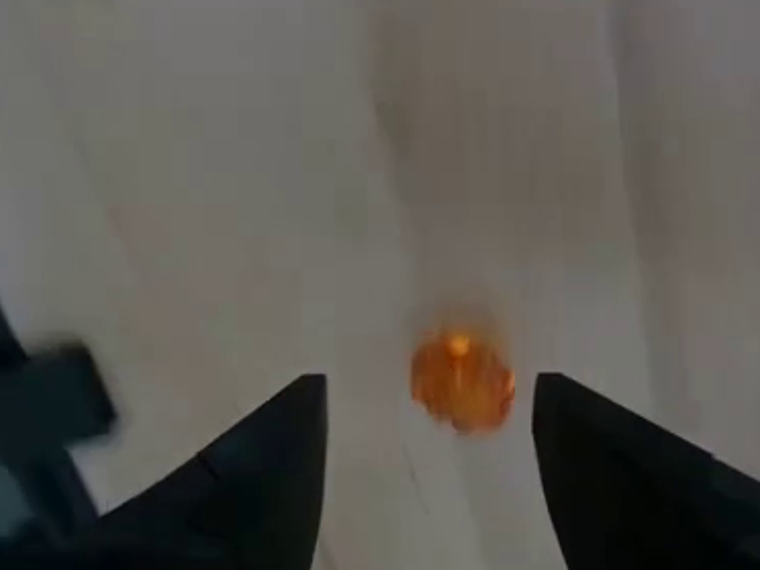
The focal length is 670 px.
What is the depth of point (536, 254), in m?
0.14
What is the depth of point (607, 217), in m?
0.13
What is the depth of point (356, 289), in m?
0.15
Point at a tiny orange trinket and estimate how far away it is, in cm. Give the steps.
Position in the image: (460, 378)
Edge pixels: (462, 327), (462, 432)
Apparent size = 432 - 327 = 105 px
Real size ≈ 2.4 cm
Depth = focal length * real size / apparent size = 670 * 2.4 / 105 = 15.3 cm
